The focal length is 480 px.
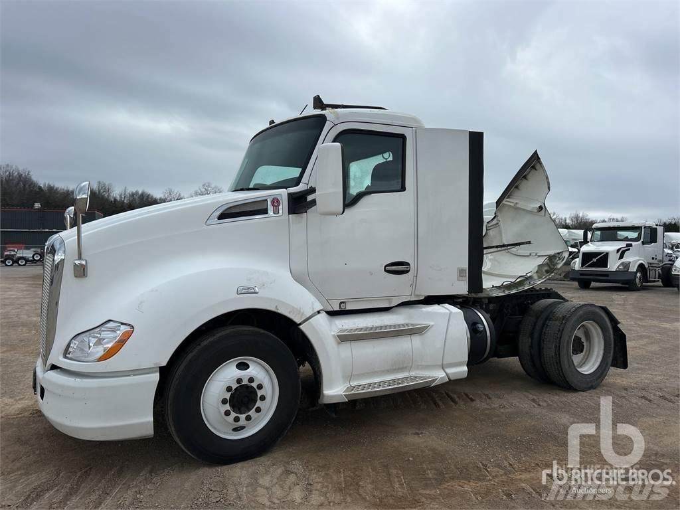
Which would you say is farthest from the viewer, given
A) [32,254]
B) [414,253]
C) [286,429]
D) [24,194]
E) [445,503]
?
[24,194]

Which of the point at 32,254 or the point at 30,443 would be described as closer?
the point at 30,443

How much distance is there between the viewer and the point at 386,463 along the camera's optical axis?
12.2 ft

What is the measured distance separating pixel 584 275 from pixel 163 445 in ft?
64.4

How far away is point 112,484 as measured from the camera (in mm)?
3416

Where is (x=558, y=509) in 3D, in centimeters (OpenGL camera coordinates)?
(141, -164, -309)

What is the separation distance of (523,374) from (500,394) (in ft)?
3.56

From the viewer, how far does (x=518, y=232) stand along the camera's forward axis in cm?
707

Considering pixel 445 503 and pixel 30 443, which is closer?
pixel 445 503

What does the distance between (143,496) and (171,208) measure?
210cm

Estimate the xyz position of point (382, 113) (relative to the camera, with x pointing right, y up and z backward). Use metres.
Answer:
(0.41, 1.37, -4.63)

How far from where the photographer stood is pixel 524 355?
18.7 feet

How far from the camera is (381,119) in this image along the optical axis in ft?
15.1

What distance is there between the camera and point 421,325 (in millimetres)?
4488

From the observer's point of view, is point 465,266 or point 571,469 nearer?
point 571,469

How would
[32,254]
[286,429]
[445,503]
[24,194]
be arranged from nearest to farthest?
[445,503]
[286,429]
[32,254]
[24,194]

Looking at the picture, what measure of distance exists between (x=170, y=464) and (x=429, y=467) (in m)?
1.99

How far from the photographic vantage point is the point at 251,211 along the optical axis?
4.01 metres

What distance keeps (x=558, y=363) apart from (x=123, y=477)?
4.47 m

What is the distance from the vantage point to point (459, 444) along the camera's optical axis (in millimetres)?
4066

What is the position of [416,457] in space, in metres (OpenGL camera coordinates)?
(0.61, -1.61, -3.83)

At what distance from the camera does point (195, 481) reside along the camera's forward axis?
3.41 meters

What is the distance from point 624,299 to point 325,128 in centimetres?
1517
